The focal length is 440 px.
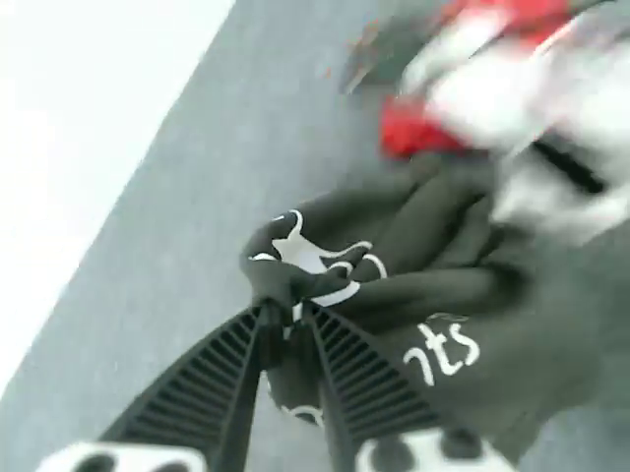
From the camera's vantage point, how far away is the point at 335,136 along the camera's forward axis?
1.417ft

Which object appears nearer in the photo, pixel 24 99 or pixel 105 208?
pixel 24 99

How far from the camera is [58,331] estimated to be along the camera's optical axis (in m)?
0.457

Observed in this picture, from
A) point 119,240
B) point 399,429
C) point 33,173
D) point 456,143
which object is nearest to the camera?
point 399,429

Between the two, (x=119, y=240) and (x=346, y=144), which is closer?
(x=346, y=144)

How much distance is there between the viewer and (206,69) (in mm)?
529

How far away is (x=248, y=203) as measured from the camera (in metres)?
0.437

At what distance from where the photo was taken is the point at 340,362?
105 millimetres

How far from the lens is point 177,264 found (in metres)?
0.438

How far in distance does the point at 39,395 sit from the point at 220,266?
220 millimetres

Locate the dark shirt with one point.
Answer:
[432,284]

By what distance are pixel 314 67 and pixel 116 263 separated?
0.293 metres

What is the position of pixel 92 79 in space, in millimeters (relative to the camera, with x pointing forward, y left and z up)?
(439, 218, 155)

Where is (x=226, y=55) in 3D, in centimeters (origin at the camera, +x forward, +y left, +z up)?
(52.7, 10.3, 21.5)

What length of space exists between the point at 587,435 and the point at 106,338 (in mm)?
406

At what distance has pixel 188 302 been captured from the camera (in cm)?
41.8

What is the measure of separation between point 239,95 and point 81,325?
29.3 centimetres

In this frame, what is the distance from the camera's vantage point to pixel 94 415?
408mm
